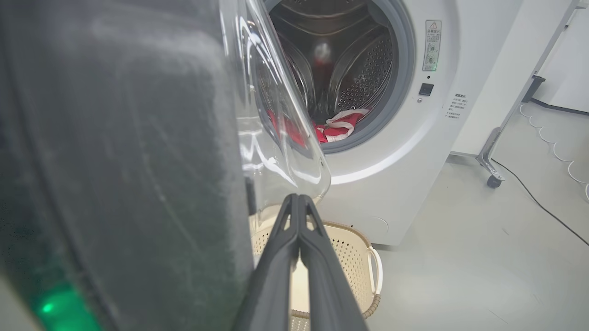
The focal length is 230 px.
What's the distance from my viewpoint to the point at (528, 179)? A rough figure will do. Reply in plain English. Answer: The point at (528, 179) lies at roughly 102 cm from the camera.
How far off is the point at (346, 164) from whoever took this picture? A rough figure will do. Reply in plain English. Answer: The distance from the camera to the point at (346, 164) is 49 cm.
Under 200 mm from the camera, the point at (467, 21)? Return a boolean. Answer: false
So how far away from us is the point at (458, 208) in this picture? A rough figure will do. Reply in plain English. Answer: The camera sees the point at (458, 208) at a depth of 80 cm.
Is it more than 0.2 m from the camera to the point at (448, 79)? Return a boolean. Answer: true
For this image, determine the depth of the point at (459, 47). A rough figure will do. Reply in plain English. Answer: The point at (459, 47) lies at roughly 33 cm from the camera.
